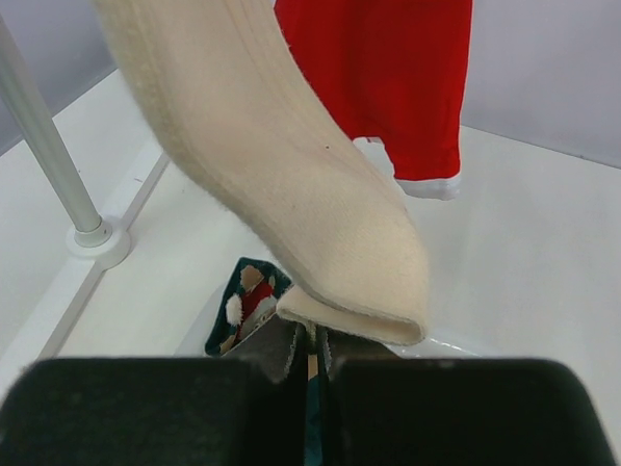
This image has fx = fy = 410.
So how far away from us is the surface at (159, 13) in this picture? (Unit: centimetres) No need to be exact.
~6 cm
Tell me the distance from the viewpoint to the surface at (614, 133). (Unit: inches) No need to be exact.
~22 in
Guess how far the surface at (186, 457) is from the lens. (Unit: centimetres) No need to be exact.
~3 cm
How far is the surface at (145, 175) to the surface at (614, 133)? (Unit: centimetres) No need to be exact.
~64 cm
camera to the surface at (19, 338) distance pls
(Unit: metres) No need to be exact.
~0.36 m
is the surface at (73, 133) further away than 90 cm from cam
no
